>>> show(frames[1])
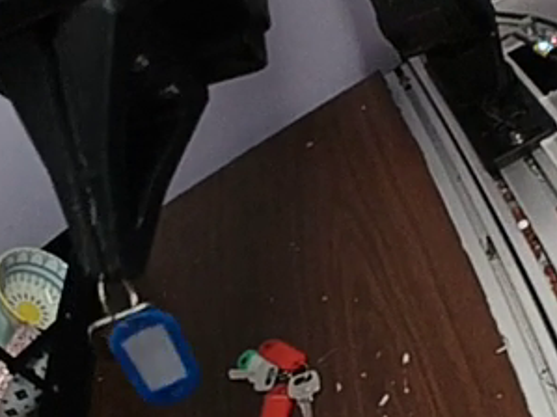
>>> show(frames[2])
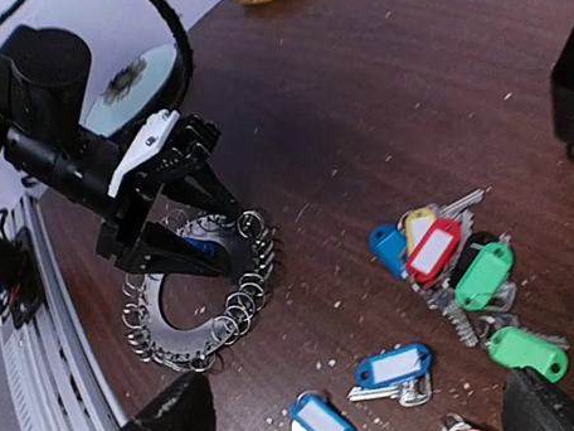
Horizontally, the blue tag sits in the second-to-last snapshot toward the left.
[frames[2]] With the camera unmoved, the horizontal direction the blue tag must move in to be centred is left.
